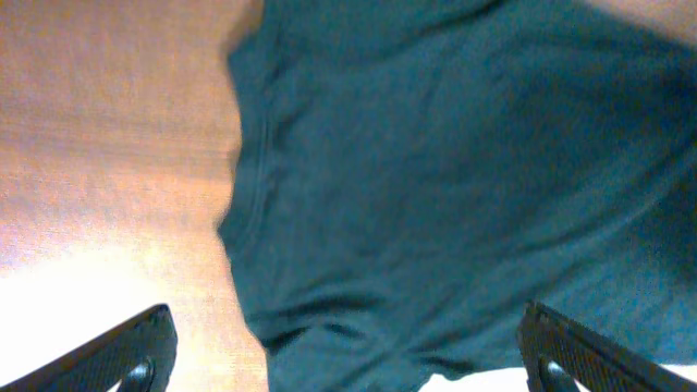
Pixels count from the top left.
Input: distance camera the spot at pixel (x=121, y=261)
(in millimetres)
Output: 287 millimetres
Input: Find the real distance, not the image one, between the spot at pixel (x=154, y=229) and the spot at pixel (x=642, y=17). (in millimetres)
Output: 492 millimetres
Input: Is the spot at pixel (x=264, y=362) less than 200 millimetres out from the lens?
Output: No
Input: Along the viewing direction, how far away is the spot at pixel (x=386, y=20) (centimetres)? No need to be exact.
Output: 30 centimetres
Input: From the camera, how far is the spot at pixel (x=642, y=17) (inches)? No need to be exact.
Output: 13 inches
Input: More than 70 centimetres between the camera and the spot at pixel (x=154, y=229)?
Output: No
